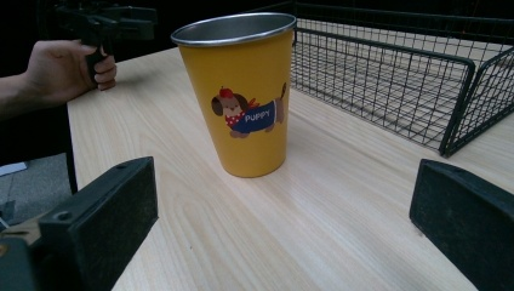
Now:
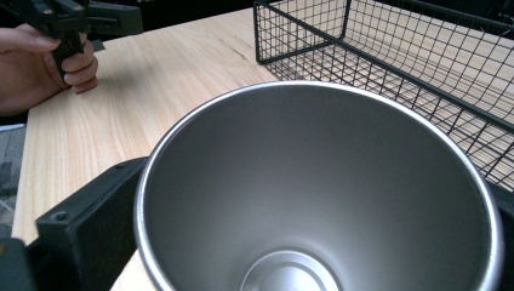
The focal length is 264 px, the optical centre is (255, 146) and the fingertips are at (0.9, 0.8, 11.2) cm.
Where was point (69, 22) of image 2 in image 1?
[108, 30]
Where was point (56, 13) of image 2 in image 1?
[101, 24]
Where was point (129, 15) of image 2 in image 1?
[145, 26]
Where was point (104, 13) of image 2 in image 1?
[130, 25]
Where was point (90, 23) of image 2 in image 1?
[121, 31]
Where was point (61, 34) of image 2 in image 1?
[102, 38]
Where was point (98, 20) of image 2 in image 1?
[126, 29]
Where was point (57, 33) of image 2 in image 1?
[100, 37]
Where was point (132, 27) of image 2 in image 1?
[147, 33]
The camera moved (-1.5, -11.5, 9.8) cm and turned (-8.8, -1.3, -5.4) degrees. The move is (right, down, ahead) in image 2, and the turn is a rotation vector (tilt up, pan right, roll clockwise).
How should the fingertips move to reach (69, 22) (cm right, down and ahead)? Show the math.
Match in image 1: (108, 30)
Lens distortion: small
Corrected for the turn = (108, 30) rotated by (8.8, 1.3, 5.4) degrees = (117, -35)
Parallax in y = -35 − 22 = -57 px
Pixels from centre = -35 − 146 = -181 px
Depth = (focal length × move down − pixels from centre × move ahead) / parallax = (264 × (-11.5) − (-181) × 9.8) / (-57) = (-3036 − (-1773.8)) / (-57) = -1262.2 / (-57) = 22.1 cm
Right of the camera ≈ -15.8 cm
Down from the camera ≈ -10.5 cm
Offset = (right, down, depth) − fingertips = (-15.8, -10.5, 22.1) − (0.9, 0.8, 11.2) = (-16.7, -11.3, 10.9) cm
Between the fingers? no
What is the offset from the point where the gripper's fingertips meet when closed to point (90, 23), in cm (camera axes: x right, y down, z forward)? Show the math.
Match in image 1: (121, 31)
Lens distortion: small
Corrected for the turn = (121, 31) rotated by (8.8, 1.3, 5.4) degrees = (131, -33)
Parallax in y = -33 − 23 = -56 px
Pixels from centre = -33 − 146 = -179 px
Depth = (focal length × move down − pixels from centre × move ahead) / parallax = (264 × (-11.5) − (-179) × 9.8) / (-56) = (-3036 − (-1754.2)) / (-56) = -1281.8 / (-56) = 22.9 cm
Right of the camera ≈ -14.5 cm
Down from the camera ≈ -10.8 cm
Offset = (right, down, depth) − fingertips = (-14.5, -10.8, 22.9) − (0.9, 0.8, 11.2) = (-15.4, -11.6, 11.7) cm
Between the fingers? no
